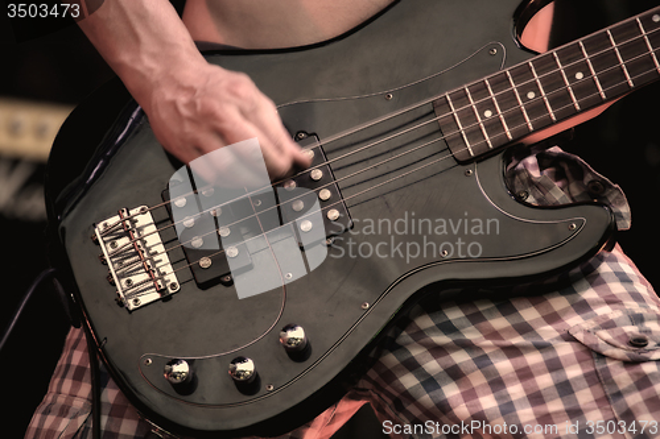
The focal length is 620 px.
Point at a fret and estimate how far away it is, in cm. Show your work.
Position in the image: (553, 87)
Opposite edges: (540, 57), (565, 116)
Size in the image = sqrt((565 - 540)**2 + (116 - 57)**2) = 64 px
Actual size ~ 5.6 cm
Distance = focal length * actual size / size in the image = 620 * 5.6 / 64 = 54.2 cm
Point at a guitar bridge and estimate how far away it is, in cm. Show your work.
Position in the image: (136, 257)
Opposite edges: (119, 210), (152, 301)
Size in the image = sqrt((152 - 119)**2 + (301 - 210)**2) = 97 px
Actual size ~ 8.2 cm
Distance = focal length * actual size / size in the image = 620 * 8.2 / 97 = 52.4 cm
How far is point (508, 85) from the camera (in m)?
0.547
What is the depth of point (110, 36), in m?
0.564
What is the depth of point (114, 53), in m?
0.564
